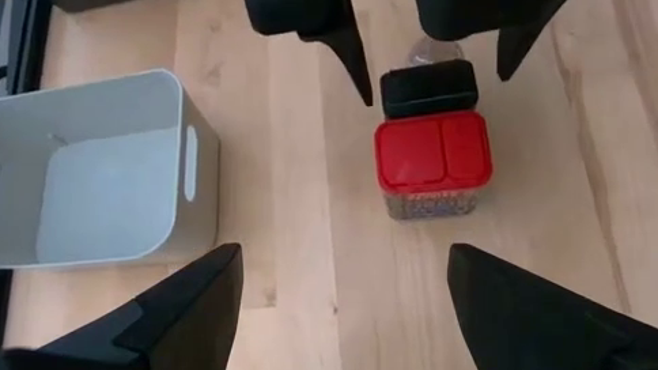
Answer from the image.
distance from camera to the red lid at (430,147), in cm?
25.9 centimetres
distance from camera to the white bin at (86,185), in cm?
40.6 centimetres
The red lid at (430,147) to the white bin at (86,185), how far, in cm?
31.3 centimetres
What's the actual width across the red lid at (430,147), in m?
0.064 metres
